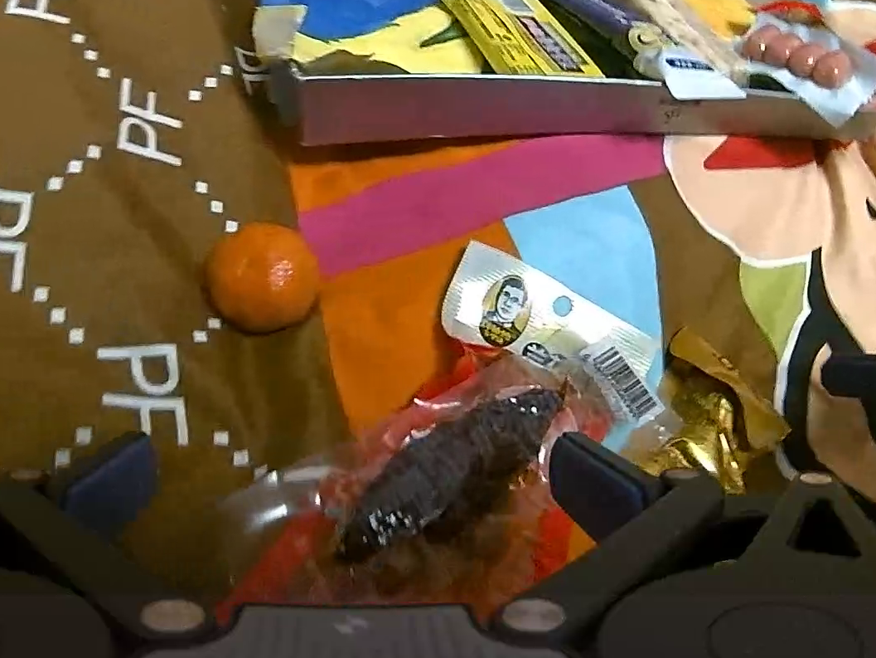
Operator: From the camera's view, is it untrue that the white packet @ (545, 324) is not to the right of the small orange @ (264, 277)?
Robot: yes
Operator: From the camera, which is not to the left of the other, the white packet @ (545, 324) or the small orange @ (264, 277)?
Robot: the white packet
